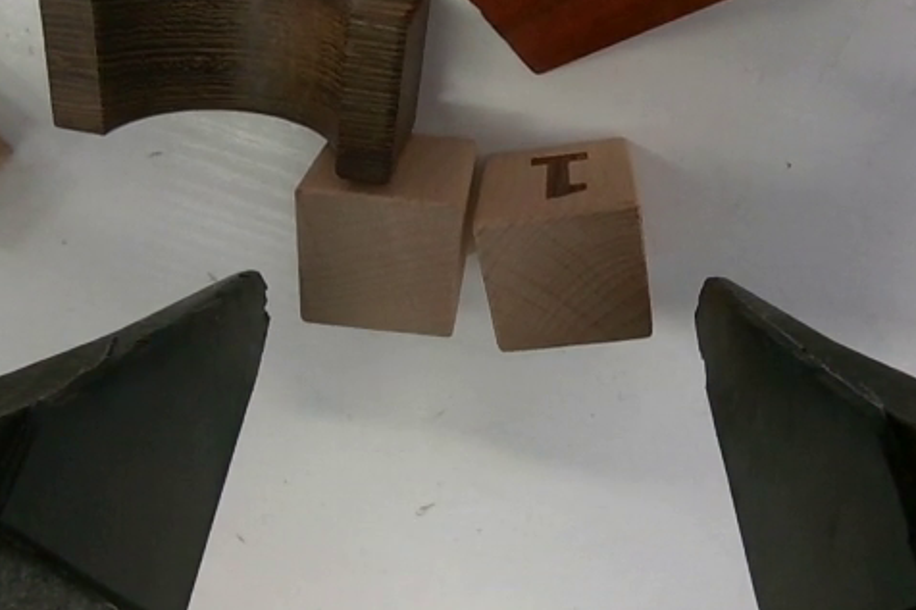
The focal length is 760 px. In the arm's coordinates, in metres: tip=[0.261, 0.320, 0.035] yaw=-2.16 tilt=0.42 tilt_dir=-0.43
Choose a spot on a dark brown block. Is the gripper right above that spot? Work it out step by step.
Dark brown block: pixel (158, 24)
Going straight down, the gripper lands at: (479, 295)
Gap right in the image ≈ -0.055 m
Gap up in the image ≈ 0.052 m
Image right, in the arm's axes = (cos(yaw), sin(yaw)) = (cos(-2.16), sin(-2.16)) = (-0.556, -0.831)
Image up, in the arm's axes = (-sin(yaw), cos(yaw)) = (0.831, -0.556)
Move = gap right × image right + gap up × image up = -0.055 × (-0.556, -0.831) + 0.052 × (0.831, -0.556) = (0.074, 0.017) m
Goal = tip + move = (0.261, 0.320) + (0.074, 0.017) = (0.335, 0.337) m
Length of the move = √(0.074² + 0.017²) = 0.076 m
Lined up (within 0.02 m)? 0.076 ≥ 0.02, so no
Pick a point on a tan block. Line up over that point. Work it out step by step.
Tan block: pixel (557, 216)
Going straight down, the gripper lands at: (479, 295)
Gap right in the image ≈ 0.015 m
Gap up in the image ≈ 0.021 m
Image right, in the arm's axes = (cos(yaw), sin(yaw)) = (cos(-2.16), sin(-2.16)) = (-0.556, -0.831)
Image up, in the arm's axes = (-sin(yaw), cos(yaw)) = (0.831, -0.556)
Move = gap right × image right + gap up × image up = 0.015 × (-0.556, -0.831) + 0.021 × (0.831, -0.556) = (0.009, -0.024) m
Goal = tip + move = (0.261, 0.320) + (0.009, -0.024) = (0.270, 0.296) m
Length of the move = √(0.009² + (-0.024)²) = 0.026 m
Lined up before the move (within 0.02 m)? 0.026 ≥ 0.02, so no
